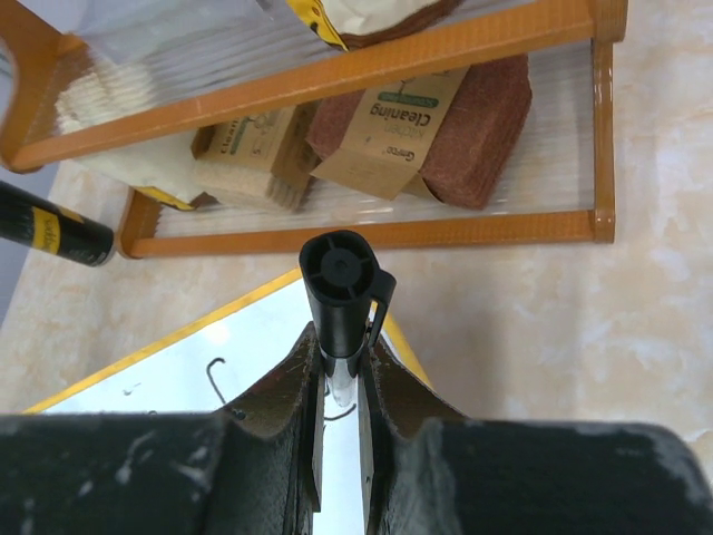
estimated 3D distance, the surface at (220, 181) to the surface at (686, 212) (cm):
35.9
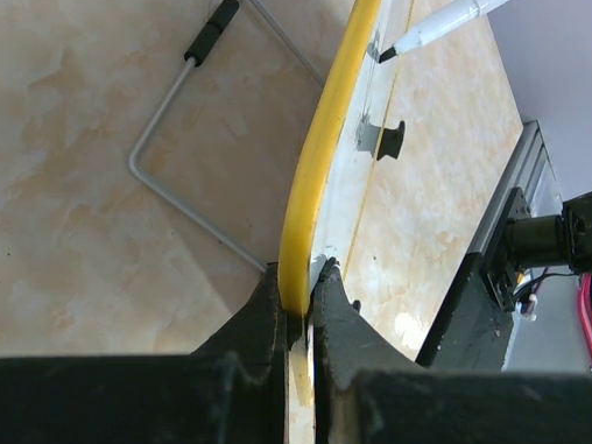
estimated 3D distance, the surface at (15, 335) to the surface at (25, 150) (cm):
7.2
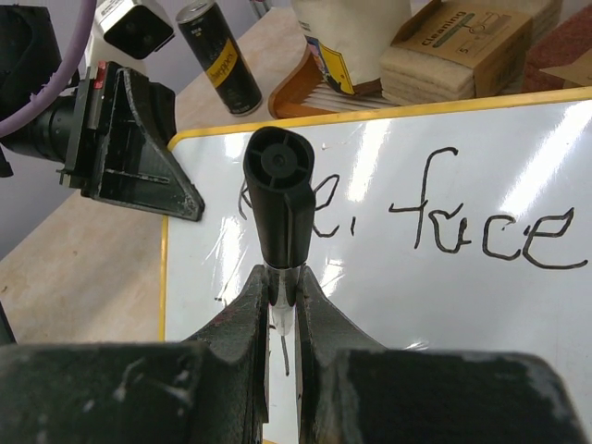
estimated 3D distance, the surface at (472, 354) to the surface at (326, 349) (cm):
4.5
